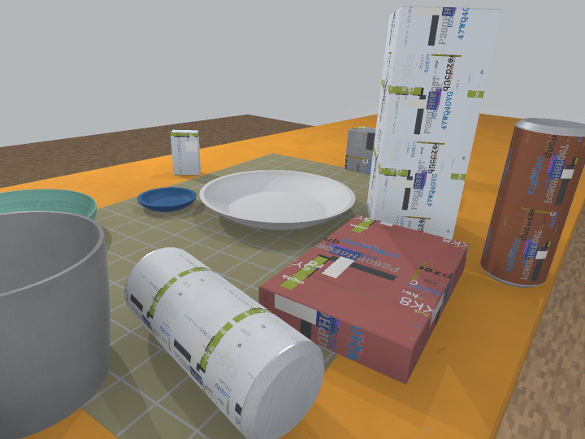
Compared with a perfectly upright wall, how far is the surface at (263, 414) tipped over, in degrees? About 0 deg
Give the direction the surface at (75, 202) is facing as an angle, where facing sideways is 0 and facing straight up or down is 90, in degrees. About 23 deg
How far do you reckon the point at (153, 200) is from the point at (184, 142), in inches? About 5in
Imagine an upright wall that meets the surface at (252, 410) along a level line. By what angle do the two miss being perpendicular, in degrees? About 79 deg
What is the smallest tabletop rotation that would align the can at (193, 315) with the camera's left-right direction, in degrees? About 47 deg
